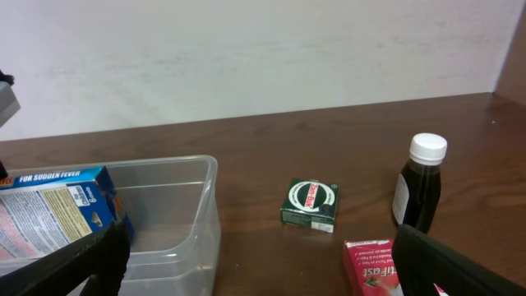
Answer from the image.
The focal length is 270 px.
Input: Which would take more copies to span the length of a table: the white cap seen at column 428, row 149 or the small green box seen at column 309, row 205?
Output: the white cap
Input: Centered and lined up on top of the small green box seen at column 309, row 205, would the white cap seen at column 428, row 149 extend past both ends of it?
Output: no
